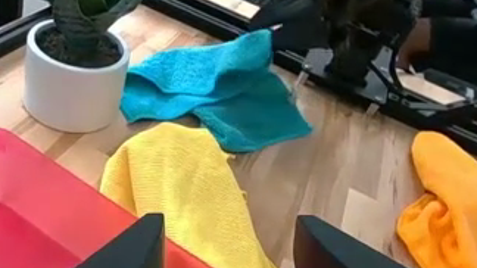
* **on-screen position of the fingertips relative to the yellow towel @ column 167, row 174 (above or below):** Below.
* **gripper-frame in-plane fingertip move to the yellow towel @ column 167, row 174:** 3 centimeters left, 9 centimeters down.
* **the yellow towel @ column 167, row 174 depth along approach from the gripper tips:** 25 centimeters.
